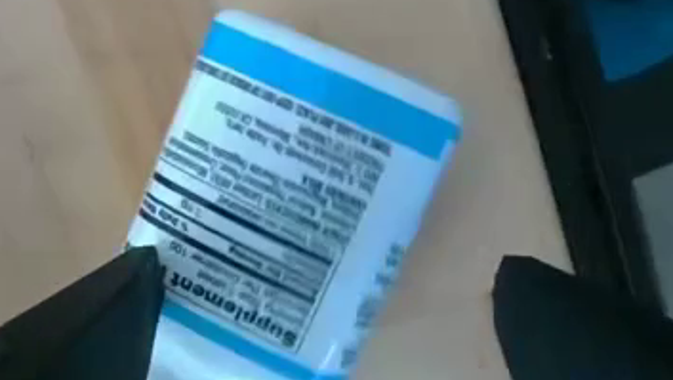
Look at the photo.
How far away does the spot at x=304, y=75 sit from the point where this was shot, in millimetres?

107 mm.

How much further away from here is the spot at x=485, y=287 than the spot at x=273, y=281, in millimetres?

54 mm.

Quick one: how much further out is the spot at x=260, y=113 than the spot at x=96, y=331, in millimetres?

32 mm.

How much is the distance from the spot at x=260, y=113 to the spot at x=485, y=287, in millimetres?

85 mm.

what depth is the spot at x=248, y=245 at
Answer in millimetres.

109 mm.

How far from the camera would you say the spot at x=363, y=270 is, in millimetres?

112 mm.

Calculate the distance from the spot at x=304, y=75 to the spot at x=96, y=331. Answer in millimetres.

55 mm.

